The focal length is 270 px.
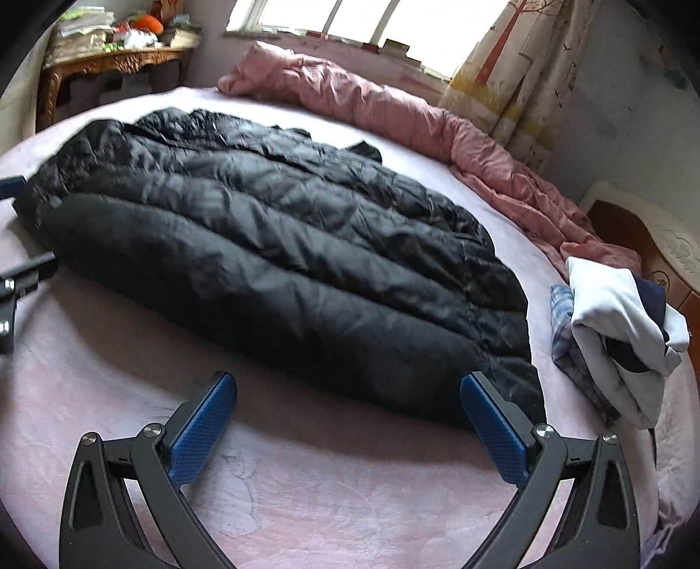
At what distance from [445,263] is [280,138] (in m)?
0.28

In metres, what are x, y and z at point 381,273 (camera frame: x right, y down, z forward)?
(0.019, -0.013, 0.156)

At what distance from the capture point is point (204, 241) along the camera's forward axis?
118mm

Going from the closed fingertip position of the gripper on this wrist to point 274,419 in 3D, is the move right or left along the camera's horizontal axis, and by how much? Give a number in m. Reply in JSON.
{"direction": "left", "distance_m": 0.037}

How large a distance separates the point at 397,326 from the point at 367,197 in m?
0.19

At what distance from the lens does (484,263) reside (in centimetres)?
20.9

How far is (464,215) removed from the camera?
1.089 ft

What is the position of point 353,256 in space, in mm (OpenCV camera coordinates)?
(3, -23, 156)

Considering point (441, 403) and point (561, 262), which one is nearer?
point (441, 403)

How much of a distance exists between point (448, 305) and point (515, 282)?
0.11m

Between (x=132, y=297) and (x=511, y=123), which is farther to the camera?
(x=511, y=123)

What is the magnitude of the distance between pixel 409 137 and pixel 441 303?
0.91 metres

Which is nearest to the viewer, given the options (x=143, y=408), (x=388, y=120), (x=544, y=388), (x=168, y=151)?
(x=143, y=408)

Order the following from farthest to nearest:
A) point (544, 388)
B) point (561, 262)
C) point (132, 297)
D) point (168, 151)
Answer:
point (561, 262) > point (544, 388) > point (168, 151) > point (132, 297)

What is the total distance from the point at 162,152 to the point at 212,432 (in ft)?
0.76

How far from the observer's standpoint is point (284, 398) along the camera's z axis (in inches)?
5.07

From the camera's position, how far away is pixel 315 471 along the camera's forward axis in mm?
106

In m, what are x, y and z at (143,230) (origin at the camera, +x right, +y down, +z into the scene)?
(-0.106, -0.034, 0.107)

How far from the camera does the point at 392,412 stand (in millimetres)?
144

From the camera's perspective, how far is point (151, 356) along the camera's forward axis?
11.3cm

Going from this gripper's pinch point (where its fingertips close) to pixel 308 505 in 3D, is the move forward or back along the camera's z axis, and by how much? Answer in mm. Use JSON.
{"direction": "back", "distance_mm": 37}

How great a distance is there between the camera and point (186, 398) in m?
0.11

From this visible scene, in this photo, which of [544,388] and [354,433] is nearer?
[354,433]

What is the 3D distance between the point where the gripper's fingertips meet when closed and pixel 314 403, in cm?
2.7

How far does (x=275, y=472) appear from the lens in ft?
0.33

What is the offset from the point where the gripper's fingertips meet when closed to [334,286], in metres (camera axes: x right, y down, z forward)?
(-0.009, -0.042, 0.012)

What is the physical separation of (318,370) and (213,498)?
0.262 ft
